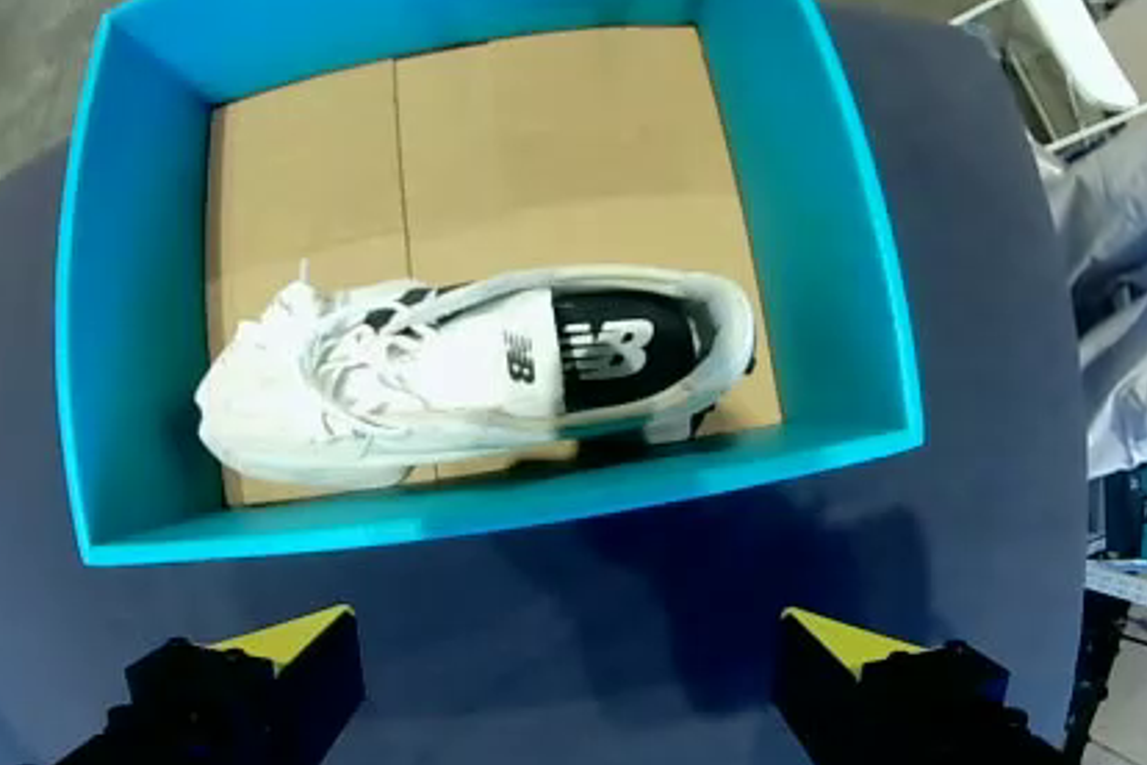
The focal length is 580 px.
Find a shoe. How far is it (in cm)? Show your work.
Pixel: (369, 383)
Endpoints: (471, 283), (480, 455)
Apparent size = √((480 - 471)² + (455 - 283)²) = 172 px
True size ≈ 7.2 cm
Distance from the camera = focal length · true size / apparent size = 580 · 7.2 / 172 = 24.3 cm
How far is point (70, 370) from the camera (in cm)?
19.3
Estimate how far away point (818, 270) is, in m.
0.267
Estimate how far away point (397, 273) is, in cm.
33.5
